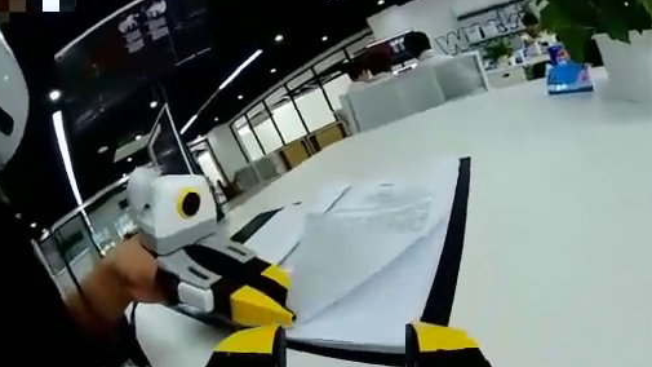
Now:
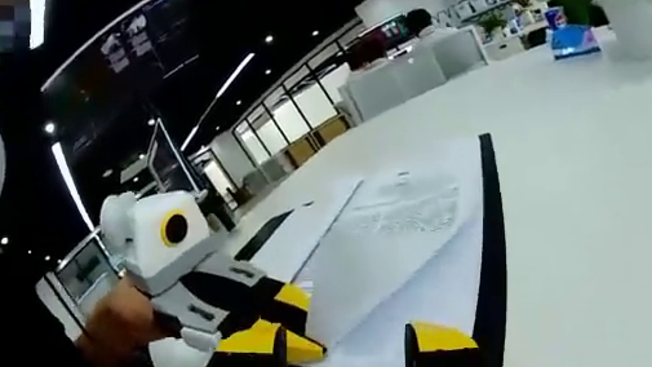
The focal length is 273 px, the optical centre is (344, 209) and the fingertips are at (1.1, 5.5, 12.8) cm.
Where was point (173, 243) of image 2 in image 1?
[186, 215]
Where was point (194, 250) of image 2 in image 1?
[200, 226]
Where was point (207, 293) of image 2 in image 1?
[205, 261]
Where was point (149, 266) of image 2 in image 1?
[162, 229]
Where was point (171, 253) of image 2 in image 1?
[182, 223]
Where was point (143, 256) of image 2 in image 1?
[159, 220]
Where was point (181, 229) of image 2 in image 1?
[194, 205]
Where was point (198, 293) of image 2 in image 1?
[197, 260]
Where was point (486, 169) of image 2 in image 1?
[459, 187]
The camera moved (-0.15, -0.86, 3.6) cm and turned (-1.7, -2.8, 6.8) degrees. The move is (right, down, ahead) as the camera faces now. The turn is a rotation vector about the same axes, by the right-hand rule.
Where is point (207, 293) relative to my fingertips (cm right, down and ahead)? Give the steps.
In image 1: (205, 261)
Lens distortion: too large to triangulate
Estimated depth ≈ 17.8 cm
Right of the camera ≈ -10.3 cm
Down from the camera ≈ 6.3 cm
From the fingertips = (right, down, depth) - fingertips = (-10.3, 6.3, 17.8) - (1.1, 5.5, 12.8) = (-11.4, 0.8, 5.0) cm
Would closing now pinch that exact spot? no
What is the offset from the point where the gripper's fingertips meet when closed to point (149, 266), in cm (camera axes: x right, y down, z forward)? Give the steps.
In image 1: (162, 229)
Lens distortion: too large to triangulate
Estimated depth ≈ 15.4 cm
Right of the camera ≈ -13.9 cm
Down from the camera ≈ 4.0 cm
From the fingertips = (right, down, depth) - fingertips = (-13.9, 4.0, 15.4) - (1.1, 5.5, 12.8) = (-15.0, -1.5, 2.6) cm
Would closing now pinch that exact spot? no
